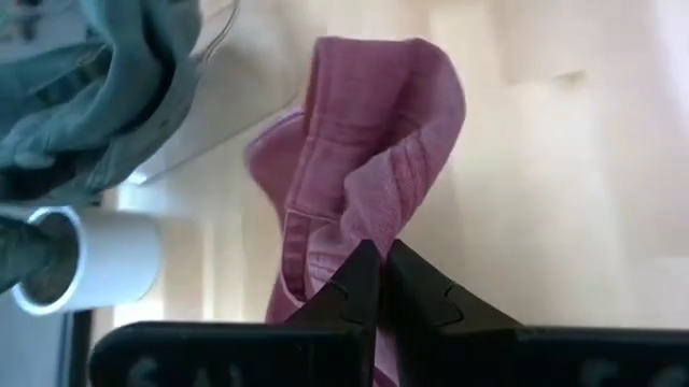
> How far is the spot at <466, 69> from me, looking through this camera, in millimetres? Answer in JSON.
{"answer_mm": 276}
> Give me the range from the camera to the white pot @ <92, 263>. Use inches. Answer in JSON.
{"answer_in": 11.3}
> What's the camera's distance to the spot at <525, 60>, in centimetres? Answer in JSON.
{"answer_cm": 26.0}
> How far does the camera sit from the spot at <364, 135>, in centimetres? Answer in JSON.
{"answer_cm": 13.5}
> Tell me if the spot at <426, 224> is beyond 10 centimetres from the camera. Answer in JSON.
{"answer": true}
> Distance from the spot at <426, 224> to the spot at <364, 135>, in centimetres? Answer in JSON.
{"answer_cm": 14.8}
